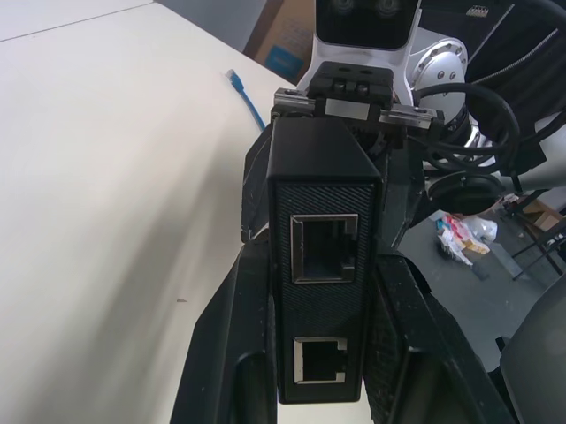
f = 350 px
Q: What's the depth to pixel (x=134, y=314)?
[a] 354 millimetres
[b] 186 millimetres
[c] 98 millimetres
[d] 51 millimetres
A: b
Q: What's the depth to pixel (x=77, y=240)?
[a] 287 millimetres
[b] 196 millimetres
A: b
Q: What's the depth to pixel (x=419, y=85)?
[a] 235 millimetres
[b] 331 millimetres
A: a
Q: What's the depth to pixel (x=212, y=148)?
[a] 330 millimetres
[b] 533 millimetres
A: a
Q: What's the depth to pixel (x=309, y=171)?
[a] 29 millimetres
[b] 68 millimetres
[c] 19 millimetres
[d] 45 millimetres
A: b
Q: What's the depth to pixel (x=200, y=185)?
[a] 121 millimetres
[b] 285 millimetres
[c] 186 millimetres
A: b
